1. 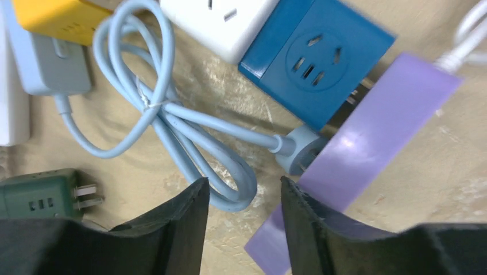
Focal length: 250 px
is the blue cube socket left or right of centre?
right
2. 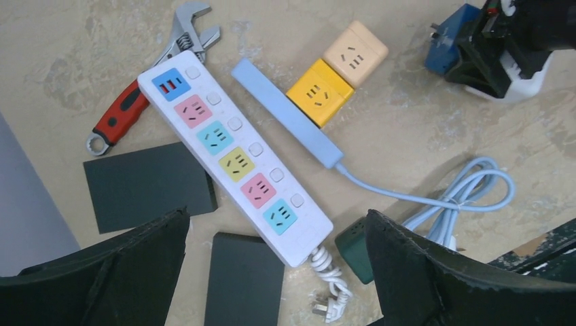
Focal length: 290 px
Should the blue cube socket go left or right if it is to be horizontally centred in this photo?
right
